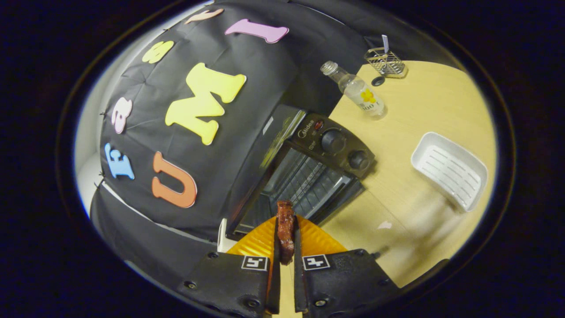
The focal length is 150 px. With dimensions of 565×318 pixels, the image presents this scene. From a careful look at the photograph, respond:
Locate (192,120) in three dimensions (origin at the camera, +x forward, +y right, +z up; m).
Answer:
(0.475, -0.376, 0.200)

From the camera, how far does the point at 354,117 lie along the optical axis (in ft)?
1.16

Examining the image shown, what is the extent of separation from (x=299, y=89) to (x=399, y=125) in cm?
39.0

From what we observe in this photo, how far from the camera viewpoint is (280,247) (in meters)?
0.09

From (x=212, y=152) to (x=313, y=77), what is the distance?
1.746 feet

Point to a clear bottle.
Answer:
(359, 92)

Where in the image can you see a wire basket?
(385, 62)

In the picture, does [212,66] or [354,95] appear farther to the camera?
[212,66]

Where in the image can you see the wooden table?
(423, 110)

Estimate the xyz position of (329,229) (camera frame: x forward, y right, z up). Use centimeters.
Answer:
(27.4, 10.6, -17.0)

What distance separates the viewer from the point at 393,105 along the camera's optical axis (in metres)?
0.23

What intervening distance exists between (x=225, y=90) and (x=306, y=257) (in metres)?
0.59

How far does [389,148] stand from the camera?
0.22m

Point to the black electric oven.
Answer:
(309, 172)

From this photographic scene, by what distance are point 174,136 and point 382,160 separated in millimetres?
729

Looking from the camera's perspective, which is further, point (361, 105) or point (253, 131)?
point (253, 131)

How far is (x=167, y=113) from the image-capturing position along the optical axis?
0.43 m

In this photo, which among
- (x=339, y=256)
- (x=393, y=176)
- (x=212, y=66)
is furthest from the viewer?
(x=212, y=66)

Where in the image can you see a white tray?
(450, 170)

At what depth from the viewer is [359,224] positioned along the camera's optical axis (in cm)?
21.8

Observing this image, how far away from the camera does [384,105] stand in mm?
246

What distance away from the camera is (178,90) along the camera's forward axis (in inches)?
15.65
